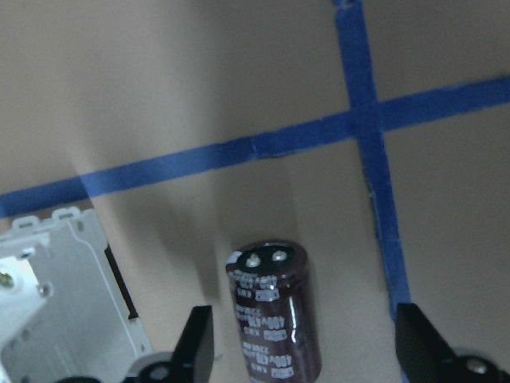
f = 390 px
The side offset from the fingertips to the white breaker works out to 8.1 cm to the left.
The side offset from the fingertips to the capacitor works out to 1.1 cm to the left.
